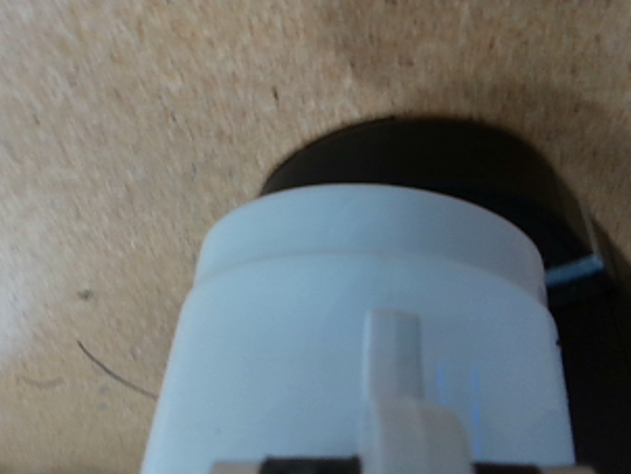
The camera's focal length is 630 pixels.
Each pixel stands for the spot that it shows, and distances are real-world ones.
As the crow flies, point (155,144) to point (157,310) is 11.9 cm.
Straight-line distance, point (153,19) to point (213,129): 4.3 cm.
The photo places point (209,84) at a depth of 19.4 cm.
